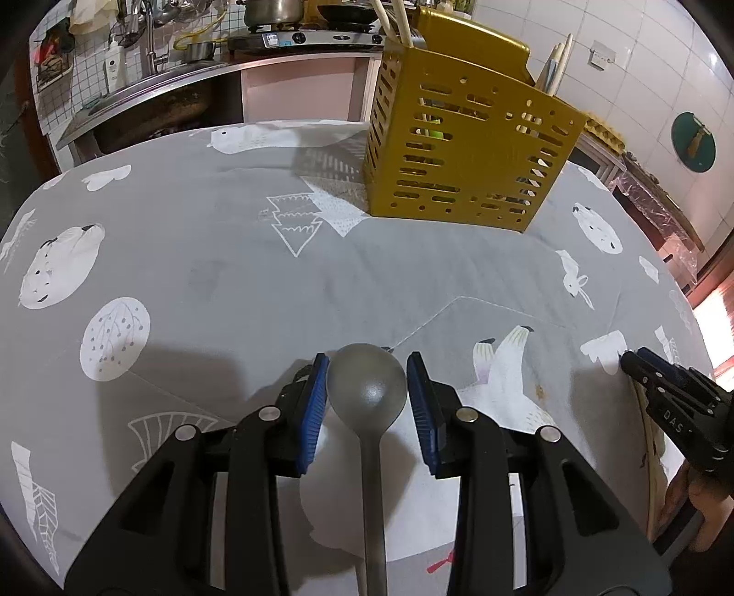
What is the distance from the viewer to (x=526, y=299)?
0.605 ft

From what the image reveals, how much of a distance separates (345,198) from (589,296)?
0.768ft

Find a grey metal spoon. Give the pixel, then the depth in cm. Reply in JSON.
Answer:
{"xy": [367, 390], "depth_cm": 10.4}

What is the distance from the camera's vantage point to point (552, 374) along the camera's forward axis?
0.151m

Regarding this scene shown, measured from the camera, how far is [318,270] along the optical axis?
0.559 ft

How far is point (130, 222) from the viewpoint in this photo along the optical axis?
0.169m

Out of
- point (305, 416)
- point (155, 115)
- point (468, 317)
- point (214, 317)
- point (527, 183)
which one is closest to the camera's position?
point (305, 416)

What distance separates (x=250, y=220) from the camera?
0.185 metres

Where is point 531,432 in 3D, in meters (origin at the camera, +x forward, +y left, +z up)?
(0.127, -0.093, -0.079)

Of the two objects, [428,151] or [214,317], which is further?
[428,151]

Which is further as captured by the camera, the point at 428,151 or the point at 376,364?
the point at 428,151

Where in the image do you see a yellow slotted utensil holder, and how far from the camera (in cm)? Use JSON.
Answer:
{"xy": [468, 151], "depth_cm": 16.9}

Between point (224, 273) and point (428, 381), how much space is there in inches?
5.23

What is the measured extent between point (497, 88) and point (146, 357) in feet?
0.850

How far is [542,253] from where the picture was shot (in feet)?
0.721

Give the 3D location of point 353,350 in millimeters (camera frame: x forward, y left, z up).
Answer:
(116, 5, -24)

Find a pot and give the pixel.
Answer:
(275, 13)

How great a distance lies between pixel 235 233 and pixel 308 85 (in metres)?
1.053

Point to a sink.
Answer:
(152,105)

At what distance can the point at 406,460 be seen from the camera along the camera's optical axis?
115mm

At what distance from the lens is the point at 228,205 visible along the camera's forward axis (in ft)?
0.629
